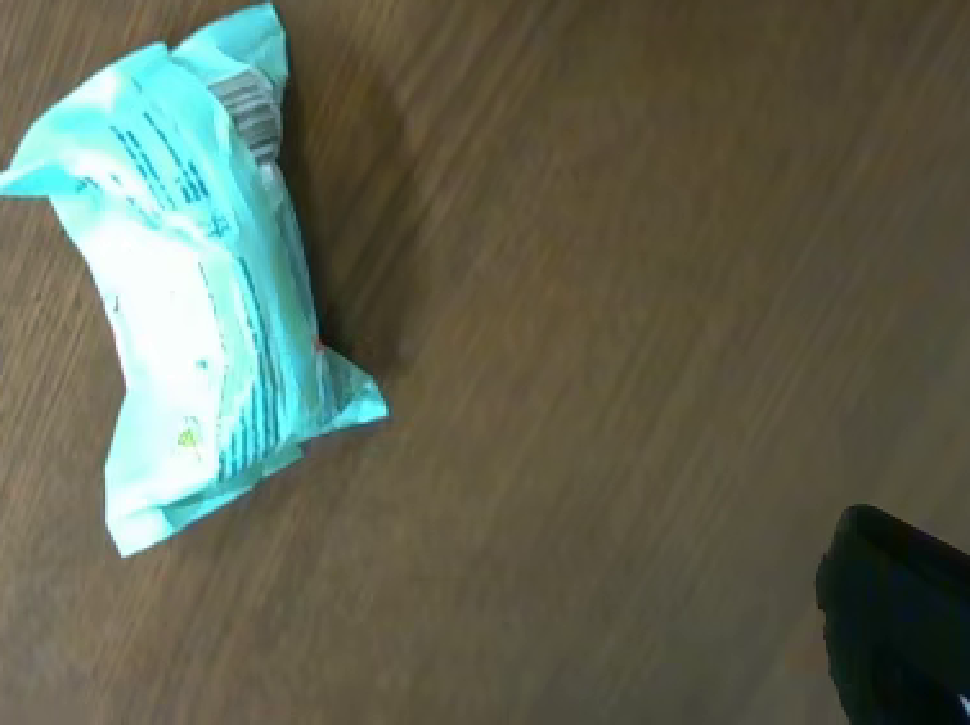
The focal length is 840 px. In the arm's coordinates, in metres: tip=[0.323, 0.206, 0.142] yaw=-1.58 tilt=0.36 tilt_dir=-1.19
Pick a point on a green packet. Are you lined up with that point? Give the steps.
Green packet: pixel (147, 158)
Where the gripper would land: (259, 268)
Offset right in the image ≈ -0.022 m
Offset up in the image ≈ 0.026 m
Image right, in the arm's axes = (cos(yaw), sin(yaw)) = (cos(-1.58), sin(-1.58)) = (-0.009, -1.000)
Image up, in the arm's axes = (-sin(yaw), cos(yaw)) = (1.000, -0.009)
Move = offset right * image right + offset up * image up = -0.022 * (-0.009, -1.000) + 0.026 * (1.000, -0.009) = (0.026, 0.022) m
New position = tip + move = (0.323, 0.206) + (0.026, 0.022) = (0.349, 0.228) m
Distance to move = sqrt(0.026^2 + 0.022^2) = 0.034 m
Lined up (within 0.02 m)? 0.034 >= 0.02, so no
